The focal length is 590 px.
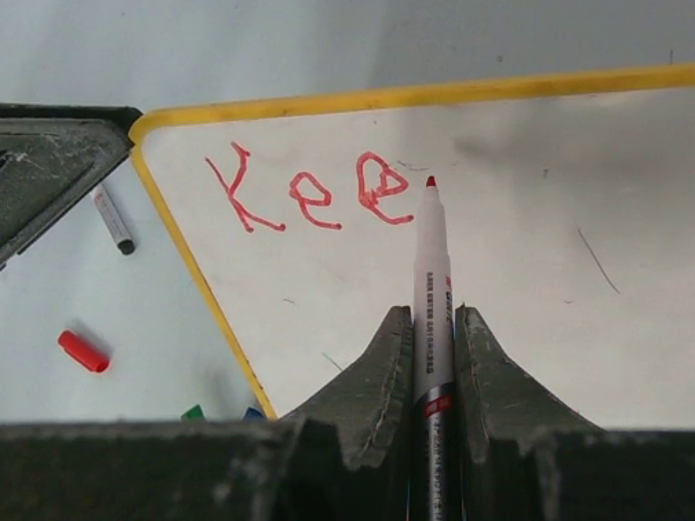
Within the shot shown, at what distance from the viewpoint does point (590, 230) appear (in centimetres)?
20.2

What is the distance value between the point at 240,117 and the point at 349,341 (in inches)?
4.50

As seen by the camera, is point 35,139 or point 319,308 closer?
point 35,139

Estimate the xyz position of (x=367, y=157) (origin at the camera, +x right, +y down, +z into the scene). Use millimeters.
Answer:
(8, -37, 215)

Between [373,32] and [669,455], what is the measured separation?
0.42 meters

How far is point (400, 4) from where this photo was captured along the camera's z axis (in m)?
0.41

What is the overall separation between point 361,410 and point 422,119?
0.14 meters

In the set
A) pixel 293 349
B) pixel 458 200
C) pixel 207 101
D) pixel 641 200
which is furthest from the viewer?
pixel 207 101

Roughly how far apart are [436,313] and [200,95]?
387mm

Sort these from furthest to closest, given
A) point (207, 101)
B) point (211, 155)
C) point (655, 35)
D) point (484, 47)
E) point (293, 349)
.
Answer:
point (207, 101)
point (484, 47)
point (655, 35)
point (293, 349)
point (211, 155)

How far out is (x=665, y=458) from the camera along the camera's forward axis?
1.24 inches

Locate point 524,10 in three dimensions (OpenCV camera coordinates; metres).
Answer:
(0.116, -0.165, 0.374)

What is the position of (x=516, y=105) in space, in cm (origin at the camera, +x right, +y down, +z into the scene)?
(5.4, -5.0, 18.4)

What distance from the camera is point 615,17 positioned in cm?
34.7

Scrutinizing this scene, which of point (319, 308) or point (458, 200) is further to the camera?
point (319, 308)

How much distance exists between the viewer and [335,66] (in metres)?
0.43

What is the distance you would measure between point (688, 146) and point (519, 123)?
0.05 metres

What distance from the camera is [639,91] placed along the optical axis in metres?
0.17

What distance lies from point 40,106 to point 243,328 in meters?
0.13

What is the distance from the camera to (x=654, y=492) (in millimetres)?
30

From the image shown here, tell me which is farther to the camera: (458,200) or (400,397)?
(458,200)

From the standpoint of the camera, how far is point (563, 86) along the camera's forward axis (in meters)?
0.17

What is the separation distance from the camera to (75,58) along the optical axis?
1.760 feet
